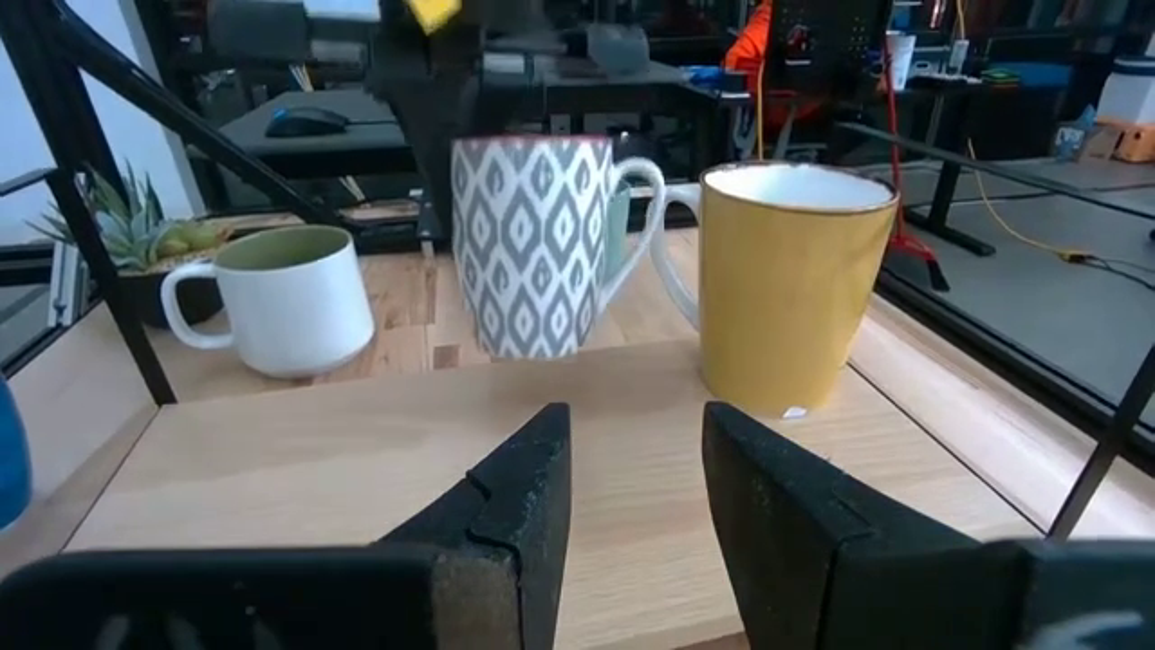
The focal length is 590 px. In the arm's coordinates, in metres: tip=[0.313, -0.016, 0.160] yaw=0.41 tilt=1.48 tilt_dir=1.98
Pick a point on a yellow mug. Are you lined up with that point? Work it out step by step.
Yellow mug: at (793, 280)
Going straight down, the gripper lands: below the picture
Gap right in the picture ≈ 0.082 m
Gap up in the picture ≈ 0.158 m
Picture right, in the arm's axes = (cos(yaw), sin(yaw)) = (cos(0.41), sin(0.41)) = (0.917, 0.399)
Picture up, in the arm's axes = (-sin(yaw), cos(yaw)) = (-0.399, 0.917)
Move = gap right × picture right + gap up × picture up = 0.082 × (0.917, 0.399) + 0.158 × (-0.399, 0.917) = (0.012, 0.178) m
Goal = tip + move = (0.313, -0.016) + (0.012, 0.178) = (0.325, 0.162) m
Distance to move = √(0.012² + 0.178²) = 0.178 m
Lined up (within 0.02 m)? 0.178 ≥ 0.02, so no
